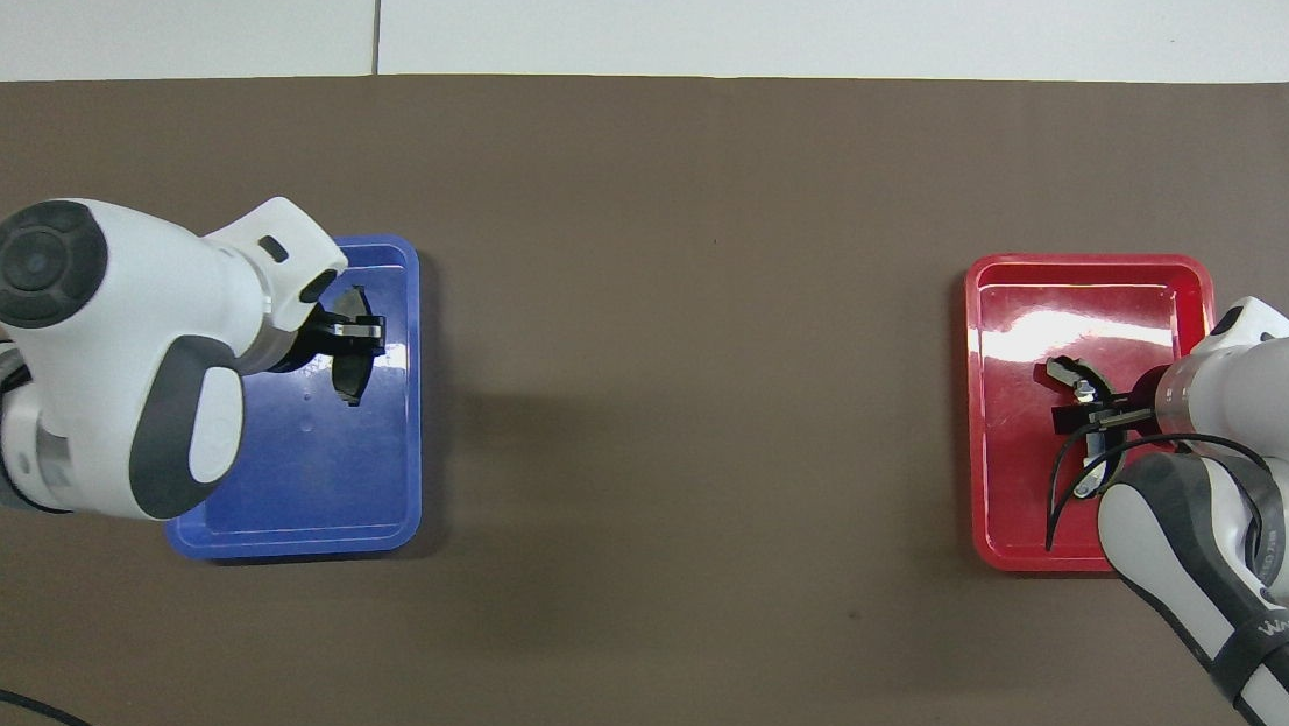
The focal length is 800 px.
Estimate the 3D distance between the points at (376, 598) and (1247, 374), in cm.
80.4
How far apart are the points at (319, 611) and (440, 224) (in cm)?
43.3
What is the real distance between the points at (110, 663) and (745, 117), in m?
0.894
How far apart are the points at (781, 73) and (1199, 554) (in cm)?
66.3
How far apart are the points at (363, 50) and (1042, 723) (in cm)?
104.1
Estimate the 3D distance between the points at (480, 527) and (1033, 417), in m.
0.601
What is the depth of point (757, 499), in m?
0.847
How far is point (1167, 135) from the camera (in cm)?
89.2
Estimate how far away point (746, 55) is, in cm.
91.2
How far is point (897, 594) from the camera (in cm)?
83.9
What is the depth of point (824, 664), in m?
0.831
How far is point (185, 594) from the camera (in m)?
0.838
